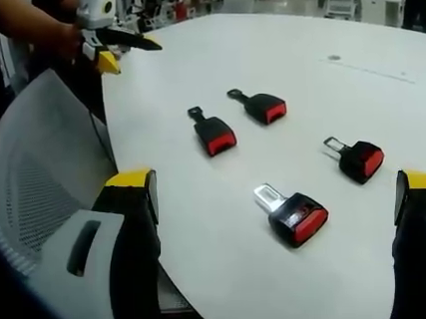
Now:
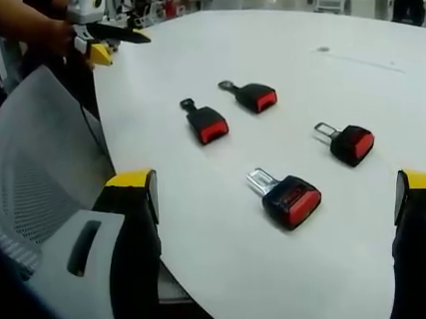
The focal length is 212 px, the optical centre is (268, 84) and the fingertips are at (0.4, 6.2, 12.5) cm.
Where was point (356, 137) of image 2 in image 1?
[366, 153]
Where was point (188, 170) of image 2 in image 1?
[194, 182]
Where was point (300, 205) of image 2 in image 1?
[307, 224]
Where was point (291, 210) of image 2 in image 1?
[298, 229]
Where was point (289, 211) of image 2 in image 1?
[296, 230]
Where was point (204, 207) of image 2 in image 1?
[209, 221]
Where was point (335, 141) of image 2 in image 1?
[345, 157]
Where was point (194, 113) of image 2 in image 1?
[201, 123]
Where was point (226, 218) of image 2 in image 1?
[232, 233]
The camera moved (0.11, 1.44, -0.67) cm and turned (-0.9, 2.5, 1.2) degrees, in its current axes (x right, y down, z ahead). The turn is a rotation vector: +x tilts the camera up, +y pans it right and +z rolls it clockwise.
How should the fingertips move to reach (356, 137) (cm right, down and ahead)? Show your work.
In image 1: (366, 153)
Lens distortion: too large to triangulate
Depth ≈ 25.5 cm
Right of the camera ≈ 11.6 cm
Down from the camera ≈ 7.0 cm
From the fingertips = (right, down, depth) - fingertips = (11.6, 7.0, 25.5) - (0.4, 6.2, 12.5) = (11.2, 0.8, 13.0) cm
Between the fingers? no
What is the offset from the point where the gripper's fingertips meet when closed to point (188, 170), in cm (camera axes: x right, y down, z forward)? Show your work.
In image 1: (194, 182)
Lens distortion: too large to triangulate
Depth ≈ 26.7 cm
Right of the camera ≈ -11.3 cm
Down from the camera ≈ 12.3 cm
From the fingertips = (right, down, depth) - fingertips = (-11.3, 12.3, 26.7) - (0.4, 6.2, 12.5) = (-11.7, 6.1, 14.2) cm
Between the fingers? no
